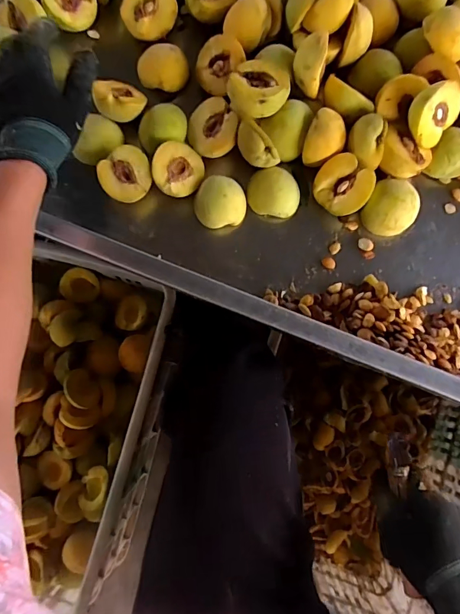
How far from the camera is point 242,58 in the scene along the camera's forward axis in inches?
17.95

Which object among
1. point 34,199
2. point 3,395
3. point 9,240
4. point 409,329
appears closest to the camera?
point 3,395

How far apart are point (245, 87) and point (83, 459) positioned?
21.44 inches

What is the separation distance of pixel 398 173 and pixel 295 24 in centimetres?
20.4

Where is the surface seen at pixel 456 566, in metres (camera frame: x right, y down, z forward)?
(0.185, 0.212, 0.340)

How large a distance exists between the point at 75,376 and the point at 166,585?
0.303 m

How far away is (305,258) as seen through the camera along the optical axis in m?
0.464

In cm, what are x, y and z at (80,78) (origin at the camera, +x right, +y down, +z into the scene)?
(-14.0, -21.3, 38.8)

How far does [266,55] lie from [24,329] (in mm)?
370

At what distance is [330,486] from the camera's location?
69.9 cm

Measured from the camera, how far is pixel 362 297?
0.441 m

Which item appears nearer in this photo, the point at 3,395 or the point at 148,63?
the point at 3,395

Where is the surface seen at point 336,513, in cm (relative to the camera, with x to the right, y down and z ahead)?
(19.0, 36.7, 74.1)

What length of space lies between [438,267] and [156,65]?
39.0 centimetres

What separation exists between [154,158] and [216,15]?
19.4 cm

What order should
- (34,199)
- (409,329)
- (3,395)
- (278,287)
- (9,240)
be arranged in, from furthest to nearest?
(278,287) > (409,329) > (34,199) > (9,240) > (3,395)

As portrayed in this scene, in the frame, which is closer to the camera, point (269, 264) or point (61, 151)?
point (61, 151)

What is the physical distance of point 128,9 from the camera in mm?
480

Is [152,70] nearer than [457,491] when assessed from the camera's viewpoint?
Yes

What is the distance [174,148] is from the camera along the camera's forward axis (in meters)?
0.453

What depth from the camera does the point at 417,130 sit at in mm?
425

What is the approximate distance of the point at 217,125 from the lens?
45.6cm

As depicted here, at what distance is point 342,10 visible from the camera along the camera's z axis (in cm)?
45.0
